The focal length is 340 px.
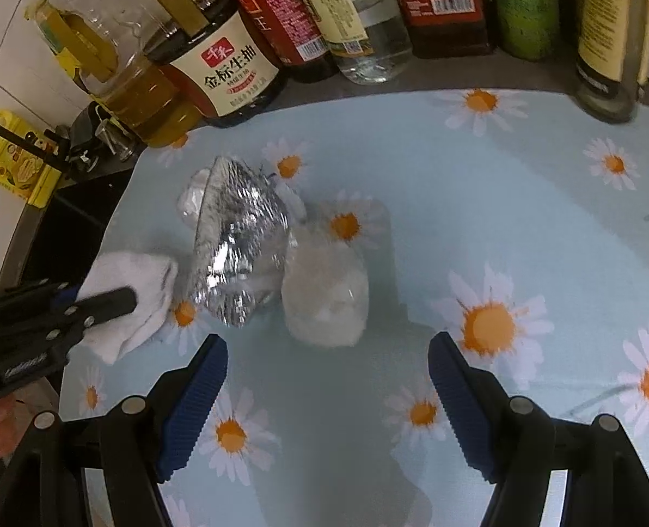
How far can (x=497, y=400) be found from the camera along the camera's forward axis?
76 mm

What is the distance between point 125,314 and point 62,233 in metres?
0.435

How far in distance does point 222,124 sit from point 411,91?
0.182m

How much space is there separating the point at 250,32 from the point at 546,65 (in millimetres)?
245

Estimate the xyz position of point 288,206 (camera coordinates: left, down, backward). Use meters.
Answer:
(0.018, -0.029, -0.171)

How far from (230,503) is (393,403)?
0.406 ft

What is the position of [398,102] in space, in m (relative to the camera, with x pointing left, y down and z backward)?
(-0.055, -0.119, -0.224)

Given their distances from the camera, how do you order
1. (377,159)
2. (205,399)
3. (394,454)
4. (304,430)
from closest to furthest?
(205,399) < (394,454) < (304,430) < (377,159)

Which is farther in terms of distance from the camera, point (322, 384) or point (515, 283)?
point (322, 384)

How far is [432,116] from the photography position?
0.208m

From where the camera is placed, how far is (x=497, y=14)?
176mm

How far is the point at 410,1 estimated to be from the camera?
0.596 feet

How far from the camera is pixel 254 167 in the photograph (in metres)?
0.261

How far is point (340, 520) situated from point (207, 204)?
0.187 m

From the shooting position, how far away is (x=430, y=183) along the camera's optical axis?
19.1 cm

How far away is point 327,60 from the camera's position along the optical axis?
253mm

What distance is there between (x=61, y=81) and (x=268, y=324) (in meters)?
0.606

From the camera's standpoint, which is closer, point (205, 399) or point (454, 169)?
point (205, 399)

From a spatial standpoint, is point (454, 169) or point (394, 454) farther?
point (454, 169)

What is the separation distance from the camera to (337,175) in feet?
0.729

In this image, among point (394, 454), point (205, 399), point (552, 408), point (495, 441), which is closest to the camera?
point (495, 441)

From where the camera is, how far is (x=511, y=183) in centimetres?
16.8

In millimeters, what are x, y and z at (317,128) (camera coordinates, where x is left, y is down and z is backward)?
(6, -106, -248)
